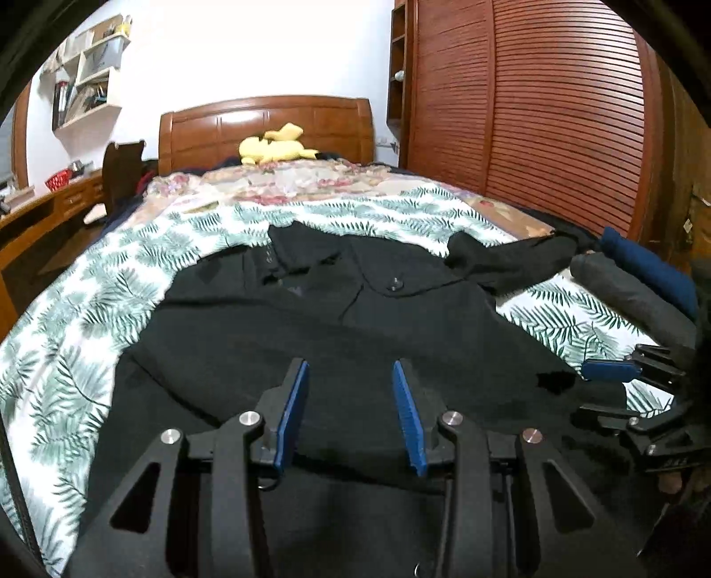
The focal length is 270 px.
Depth estimate for the point at (292,477), please. Tell me briefly.
=> Roughly 0.148 m.
Can you tell how far the point at (243,120) is from the camera? Tell me briefly.
=> Roughly 1.358 m from the viewpoint.
Along the camera's viewing axis, how much farther is the point at (380,439) than the point at (449,451)? Tell me briefly.
=> Roughly 0.114 m.
